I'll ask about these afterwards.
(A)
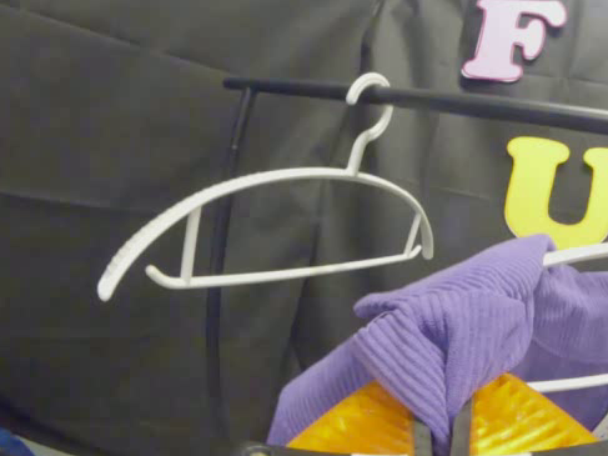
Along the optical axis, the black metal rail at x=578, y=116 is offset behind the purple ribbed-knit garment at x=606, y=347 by 47 millimetres.
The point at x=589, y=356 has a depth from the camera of 182 millimetres.
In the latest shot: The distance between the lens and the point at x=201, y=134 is 1031 millimetres.
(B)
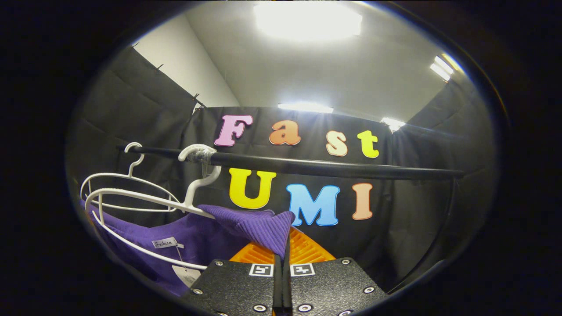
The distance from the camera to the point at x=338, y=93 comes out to 2291 millimetres.
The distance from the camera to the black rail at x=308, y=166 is 151 millimetres.
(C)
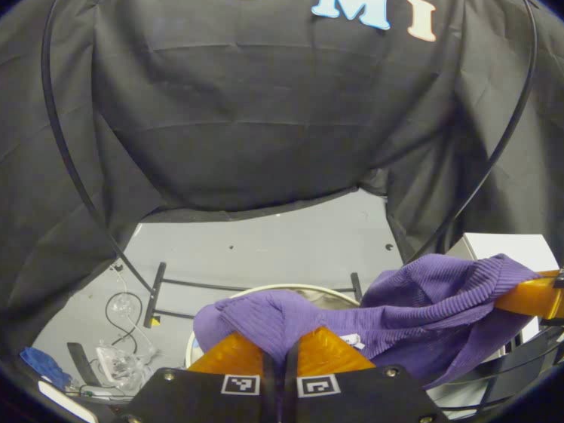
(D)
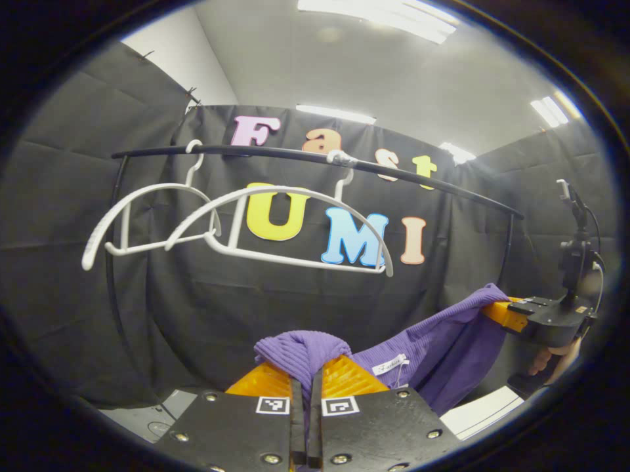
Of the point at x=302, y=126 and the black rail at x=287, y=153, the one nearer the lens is the black rail at x=287, y=153.
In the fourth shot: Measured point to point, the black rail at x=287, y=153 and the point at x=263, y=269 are 855 millimetres apart.
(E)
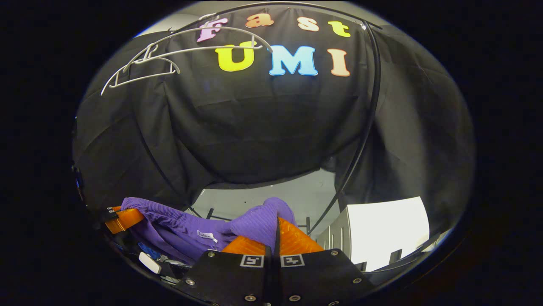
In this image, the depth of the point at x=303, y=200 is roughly 1196 millimetres.
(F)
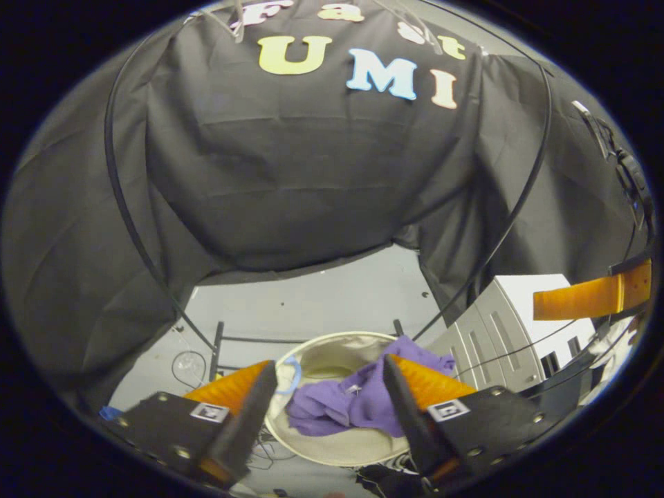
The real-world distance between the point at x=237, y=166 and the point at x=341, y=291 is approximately 883 millimetres.
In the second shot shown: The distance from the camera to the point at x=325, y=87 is 2208 millimetres.
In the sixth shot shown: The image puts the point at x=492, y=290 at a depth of 518 millimetres.
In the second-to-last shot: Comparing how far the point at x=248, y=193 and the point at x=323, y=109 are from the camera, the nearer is the point at x=323, y=109.
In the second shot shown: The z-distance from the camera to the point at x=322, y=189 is 879 millimetres.
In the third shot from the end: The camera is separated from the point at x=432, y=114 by 2077 millimetres.
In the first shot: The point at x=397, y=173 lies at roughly 1200 millimetres from the camera.
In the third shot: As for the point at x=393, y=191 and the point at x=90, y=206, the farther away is the point at x=393, y=191.
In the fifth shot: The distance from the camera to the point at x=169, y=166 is 1027 millimetres.
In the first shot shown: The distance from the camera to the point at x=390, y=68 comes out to 1258 millimetres.
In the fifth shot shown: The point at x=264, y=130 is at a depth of 1080 millimetres.
